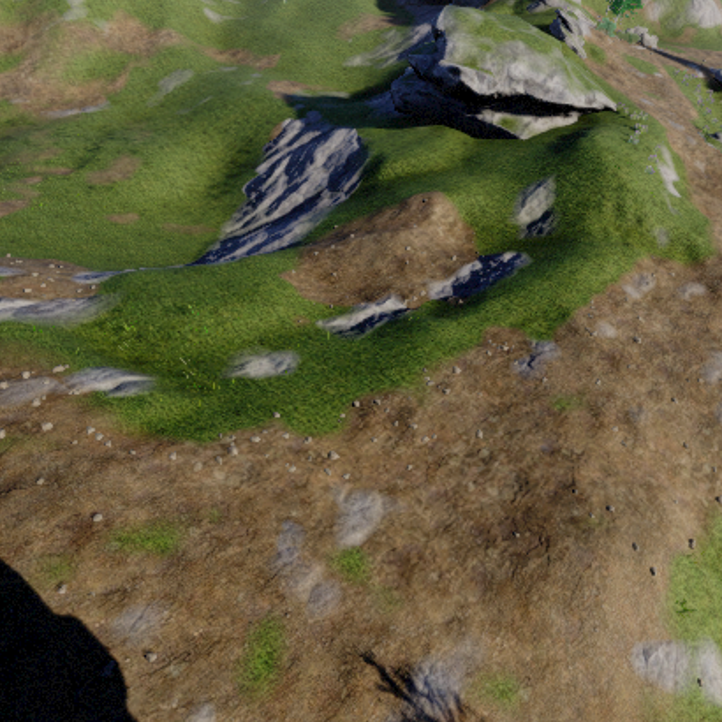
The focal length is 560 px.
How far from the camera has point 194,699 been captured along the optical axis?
13.2 m

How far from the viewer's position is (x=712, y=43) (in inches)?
2275

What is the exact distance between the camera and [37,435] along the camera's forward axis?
18.3m

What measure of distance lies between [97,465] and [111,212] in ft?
87.3

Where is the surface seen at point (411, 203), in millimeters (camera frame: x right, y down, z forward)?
(3050, -9203, 32037)

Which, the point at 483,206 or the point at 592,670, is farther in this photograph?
the point at 483,206

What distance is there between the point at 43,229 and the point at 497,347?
27.7 m

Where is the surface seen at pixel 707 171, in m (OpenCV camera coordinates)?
(23.51, -12.83, 34.47)

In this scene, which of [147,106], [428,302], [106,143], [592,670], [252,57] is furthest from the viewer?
[252,57]

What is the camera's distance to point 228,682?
44.4 ft

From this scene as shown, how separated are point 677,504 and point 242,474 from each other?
14013 millimetres

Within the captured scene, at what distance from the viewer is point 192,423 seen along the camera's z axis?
19.7 m

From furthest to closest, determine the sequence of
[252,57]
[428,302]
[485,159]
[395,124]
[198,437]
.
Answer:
[252,57]
[395,124]
[485,159]
[428,302]
[198,437]

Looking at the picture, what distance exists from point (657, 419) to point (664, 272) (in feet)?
34.1

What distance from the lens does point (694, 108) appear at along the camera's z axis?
138ft

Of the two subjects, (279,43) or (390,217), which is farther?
(279,43)

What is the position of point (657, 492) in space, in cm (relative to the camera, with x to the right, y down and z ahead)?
(987, 434, 1781)

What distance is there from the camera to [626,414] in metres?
20.3

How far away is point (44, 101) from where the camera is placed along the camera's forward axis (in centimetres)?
4993

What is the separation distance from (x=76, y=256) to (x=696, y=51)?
6258cm

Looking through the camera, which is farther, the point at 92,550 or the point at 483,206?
the point at 483,206

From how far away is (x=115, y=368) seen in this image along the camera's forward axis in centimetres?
2184

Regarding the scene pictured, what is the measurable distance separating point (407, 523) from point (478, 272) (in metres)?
14.9
